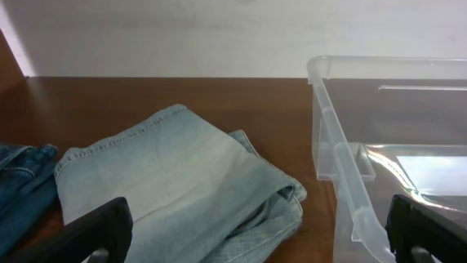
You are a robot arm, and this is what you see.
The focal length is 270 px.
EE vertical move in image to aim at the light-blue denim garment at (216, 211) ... Down.
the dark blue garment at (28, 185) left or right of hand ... Left.
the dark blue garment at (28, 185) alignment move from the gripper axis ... 25 centimetres to the left / 12 centimetres down.
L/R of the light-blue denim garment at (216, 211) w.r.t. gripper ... Left.
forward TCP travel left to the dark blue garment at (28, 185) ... 15 centimetres.
